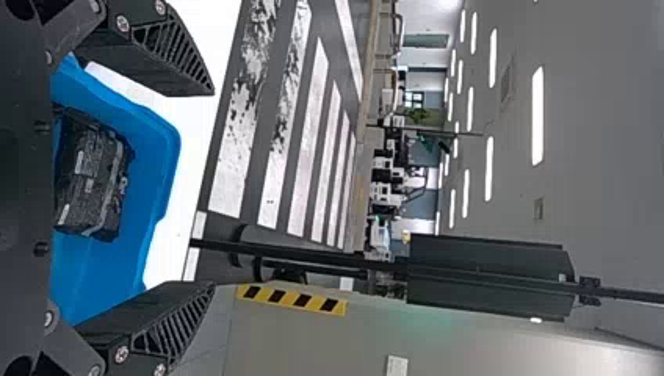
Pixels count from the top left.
1. Is the surface at (526, 79) at a shallower depth than the spot seen at (93, 176)? Yes or no?
no
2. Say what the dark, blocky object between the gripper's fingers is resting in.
The dark, blocky object is in a blue plastic bin.
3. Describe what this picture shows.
A sideways view from a gripper with black ribbed fingers shows a blue bin holding a dark object, with black and white floor stripes, a yellow and black hazard strip and a large room with ceiling lights beyond.
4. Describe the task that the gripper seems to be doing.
The gripper seems to be reaching toward a blue bin, perhaps to pick up or put down the dark object in it.
